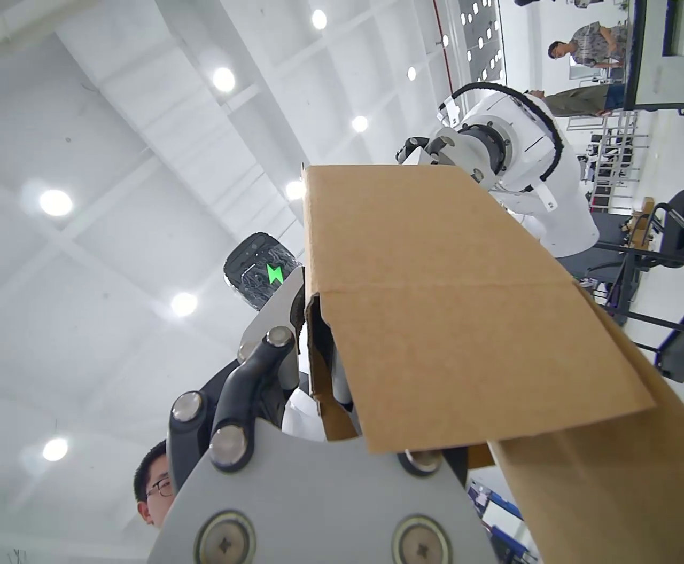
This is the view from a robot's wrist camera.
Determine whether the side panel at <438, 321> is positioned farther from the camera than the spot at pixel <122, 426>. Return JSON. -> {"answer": false}
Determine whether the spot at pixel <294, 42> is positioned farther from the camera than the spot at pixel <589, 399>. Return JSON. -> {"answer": true}
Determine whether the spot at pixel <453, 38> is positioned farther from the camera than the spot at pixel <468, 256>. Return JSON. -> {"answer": true}
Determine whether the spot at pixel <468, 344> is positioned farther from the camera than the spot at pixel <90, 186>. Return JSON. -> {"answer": false}
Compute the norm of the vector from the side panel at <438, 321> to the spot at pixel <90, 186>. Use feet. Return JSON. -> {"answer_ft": 16.9}
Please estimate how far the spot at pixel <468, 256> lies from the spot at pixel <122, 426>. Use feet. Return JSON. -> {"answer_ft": 20.2}
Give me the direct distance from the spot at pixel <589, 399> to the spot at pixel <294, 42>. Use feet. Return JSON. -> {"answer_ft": 17.9}
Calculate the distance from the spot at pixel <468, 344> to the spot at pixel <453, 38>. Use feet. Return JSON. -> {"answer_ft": 24.5}
